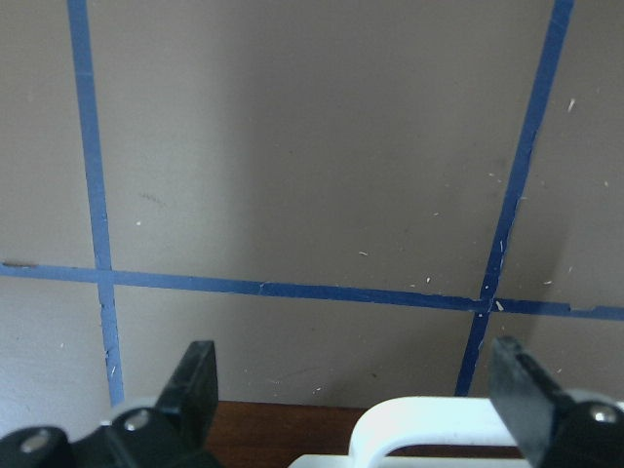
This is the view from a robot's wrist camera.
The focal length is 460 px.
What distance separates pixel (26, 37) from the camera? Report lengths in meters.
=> 0.232 m.
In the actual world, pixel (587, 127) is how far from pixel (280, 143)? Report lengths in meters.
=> 0.166 m.
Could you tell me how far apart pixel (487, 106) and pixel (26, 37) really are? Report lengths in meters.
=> 0.241 m.
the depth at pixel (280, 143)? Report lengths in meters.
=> 0.250 m.
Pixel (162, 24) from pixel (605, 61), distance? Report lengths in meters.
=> 0.226 m.
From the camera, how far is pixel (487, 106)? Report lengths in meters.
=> 0.241 m.
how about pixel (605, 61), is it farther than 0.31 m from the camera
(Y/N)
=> N.
